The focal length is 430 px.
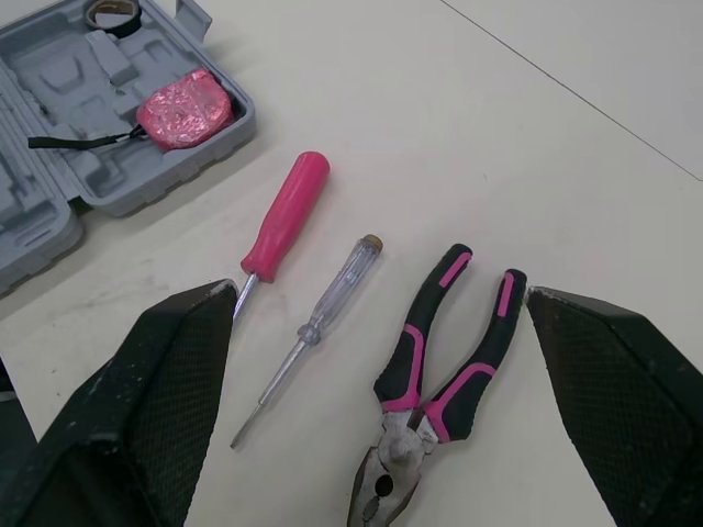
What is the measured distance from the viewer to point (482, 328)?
231 mm

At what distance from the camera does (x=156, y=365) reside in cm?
6.3

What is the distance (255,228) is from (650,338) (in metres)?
0.223

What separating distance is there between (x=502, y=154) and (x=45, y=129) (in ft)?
0.982

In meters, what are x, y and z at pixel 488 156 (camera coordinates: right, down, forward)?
(0.089, -0.071, 0.281)

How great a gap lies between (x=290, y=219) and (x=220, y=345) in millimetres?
160

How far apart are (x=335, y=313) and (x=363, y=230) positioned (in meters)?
0.055

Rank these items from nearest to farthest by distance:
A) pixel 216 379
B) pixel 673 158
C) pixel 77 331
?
pixel 216 379, pixel 77 331, pixel 673 158

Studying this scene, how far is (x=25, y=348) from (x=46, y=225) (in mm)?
72

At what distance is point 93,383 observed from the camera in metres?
0.060

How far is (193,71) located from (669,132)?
0.326 metres

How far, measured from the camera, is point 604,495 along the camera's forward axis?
2.91 inches

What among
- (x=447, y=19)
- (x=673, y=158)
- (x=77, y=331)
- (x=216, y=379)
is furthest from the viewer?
(x=447, y=19)

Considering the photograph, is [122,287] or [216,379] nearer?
[216,379]

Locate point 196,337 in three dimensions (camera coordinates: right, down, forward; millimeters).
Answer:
(-28, 13, 76)

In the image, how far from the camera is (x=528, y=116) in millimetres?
295

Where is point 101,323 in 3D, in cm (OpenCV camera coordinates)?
(-13.9, 3.3, 23.7)

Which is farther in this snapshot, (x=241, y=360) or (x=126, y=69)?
(x=126, y=69)

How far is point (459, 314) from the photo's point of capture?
0.769 feet

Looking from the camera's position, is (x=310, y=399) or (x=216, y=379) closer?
(x=216, y=379)

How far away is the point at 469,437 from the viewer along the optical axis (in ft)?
0.681

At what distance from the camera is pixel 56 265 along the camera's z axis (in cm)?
25.2

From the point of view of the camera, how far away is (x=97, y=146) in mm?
271
